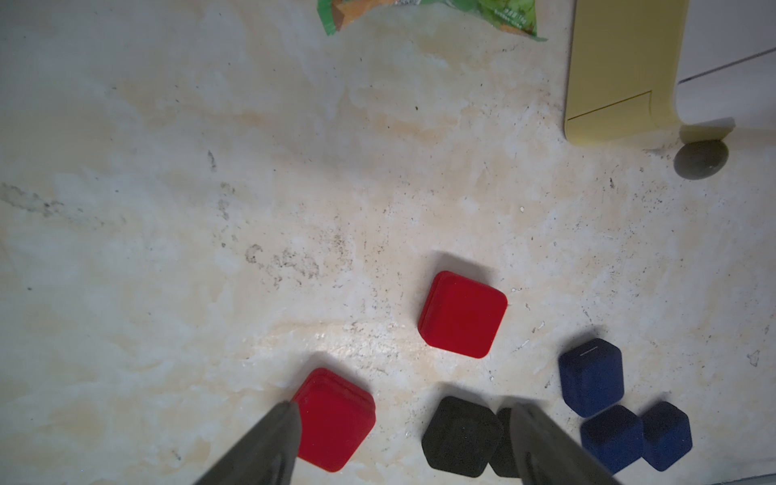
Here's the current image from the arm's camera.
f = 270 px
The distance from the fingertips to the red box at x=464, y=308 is 5 inches.
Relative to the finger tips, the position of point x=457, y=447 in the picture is lower.
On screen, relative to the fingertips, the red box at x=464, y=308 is higher.
